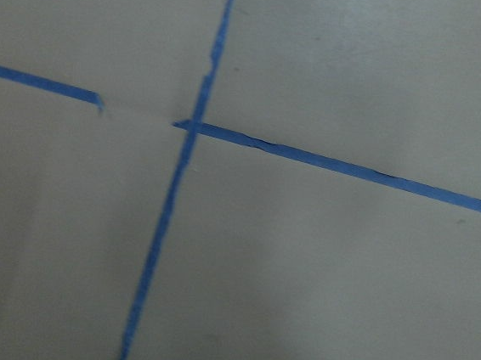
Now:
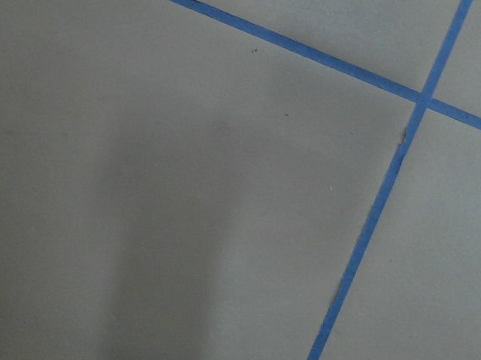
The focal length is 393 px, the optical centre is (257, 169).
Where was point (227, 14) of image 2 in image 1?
[426, 186]
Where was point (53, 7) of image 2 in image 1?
[242, 201]
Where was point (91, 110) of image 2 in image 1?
[295, 305]
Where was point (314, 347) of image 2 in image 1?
out of view
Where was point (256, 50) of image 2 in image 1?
[461, 221]
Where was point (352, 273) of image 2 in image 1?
out of view
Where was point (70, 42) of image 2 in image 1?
[265, 236]
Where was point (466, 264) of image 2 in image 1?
out of view
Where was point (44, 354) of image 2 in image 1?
out of view
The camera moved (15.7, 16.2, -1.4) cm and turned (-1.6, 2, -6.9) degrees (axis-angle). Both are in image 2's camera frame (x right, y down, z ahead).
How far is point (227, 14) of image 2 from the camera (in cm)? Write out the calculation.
Same point in image 1: (426, 186)
Lens distortion: small
Corrected for the turn = (426, 186) rotated by (1.6, -2, 6.9) degrees = (407, 194)
Shift in x = 407 - 227 = 180 px
Pixels from centre = 407 - 257 = 150 px
Depth = (focal length * move right - pixels from centre * move ahead) / shift = (393 * 15.7 - 150 * (-1.4)) / 180 = (6170.1 - (-210)) / 180 = 6380.1 / 180 = 35.4 cm
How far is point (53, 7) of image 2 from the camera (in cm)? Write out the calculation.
Same point in image 1: (242, 201)
Lens distortion: small
Corrected for the turn = (242, 201) rotated by (1.6, -2, 6.9) degrees = (225, 187)
Shift in y = 187 - 7 = 180 px
Pixels from centre = 187 - 169 = 18 px
Depth = (focal length * move down - pixels from centre * move ahead) / shift = (393 * 16.2 - 18 * (-1.4)) / 180 = (6366.6 - (-25.2)) / 180 = 6391.8 / 180 = 35.5 cm
